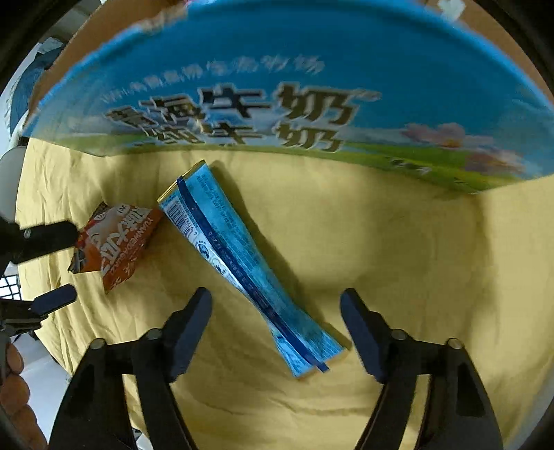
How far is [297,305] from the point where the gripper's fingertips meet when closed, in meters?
0.03

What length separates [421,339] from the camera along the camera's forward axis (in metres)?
0.13

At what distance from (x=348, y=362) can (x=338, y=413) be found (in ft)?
0.23

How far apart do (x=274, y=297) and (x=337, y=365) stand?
0.08 m

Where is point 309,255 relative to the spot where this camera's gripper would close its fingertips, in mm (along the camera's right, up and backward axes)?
(23, 21, -18)

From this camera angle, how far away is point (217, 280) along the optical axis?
15.8cm

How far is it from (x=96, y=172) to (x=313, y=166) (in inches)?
9.63

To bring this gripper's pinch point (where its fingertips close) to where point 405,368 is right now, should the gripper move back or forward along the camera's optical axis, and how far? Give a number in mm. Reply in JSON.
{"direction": "back", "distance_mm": 77}

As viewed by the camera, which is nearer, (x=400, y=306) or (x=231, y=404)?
(x=400, y=306)

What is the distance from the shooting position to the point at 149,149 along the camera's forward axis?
158 millimetres

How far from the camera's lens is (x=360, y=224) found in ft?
0.46

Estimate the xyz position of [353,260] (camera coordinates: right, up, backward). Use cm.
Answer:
(5.5, -1.8, -14.2)

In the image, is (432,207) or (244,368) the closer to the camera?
(432,207)

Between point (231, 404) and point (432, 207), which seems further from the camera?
point (231, 404)

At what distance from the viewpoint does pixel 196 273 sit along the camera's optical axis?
0.528 feet

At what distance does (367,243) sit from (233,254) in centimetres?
9.3

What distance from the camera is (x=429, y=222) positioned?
130mm

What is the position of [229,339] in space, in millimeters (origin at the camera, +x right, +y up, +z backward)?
(-38, -87, -160)

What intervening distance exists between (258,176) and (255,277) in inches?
2.79

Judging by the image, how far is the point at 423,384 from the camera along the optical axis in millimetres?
127

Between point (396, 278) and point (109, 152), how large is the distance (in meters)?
0.29

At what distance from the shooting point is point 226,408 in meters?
0.17

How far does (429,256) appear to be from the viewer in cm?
13.0

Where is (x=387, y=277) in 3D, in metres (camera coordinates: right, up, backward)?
(0.082, -0.031, -0.138)

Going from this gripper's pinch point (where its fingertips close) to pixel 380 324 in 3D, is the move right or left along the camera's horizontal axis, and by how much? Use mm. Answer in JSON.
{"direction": "right", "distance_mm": 46}
